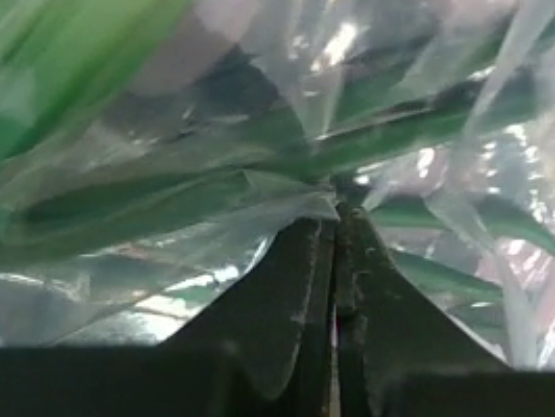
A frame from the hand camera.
- Say the depth of pixel (320,228). Measure in cm.
- As far as I can tell, pixel (320,228) is 12.4 cm from the camera.
- camera to pixel (422,249) distance pls
Measure in cm.
- Seen from the camera, pixel (422,249) lies at a depth of 15.5 cm.
- Next: pixel (374,13) or pixel (420,238), which is closer to the camera?
- In this photo, of pixel (374,13) and pixel (420,238), the one closer to the camera is pixel (374,13).
- camera to pixel (531,61) distance pls
Measure in cm.
- The camera sees pixel (531,61) at a depth of 13.6 cm.
- How far away does pixel (528,313) sit from the point where this was shot? Measure in cm.
- From the lens, pixel (528,313) is about 18.3 cm away.
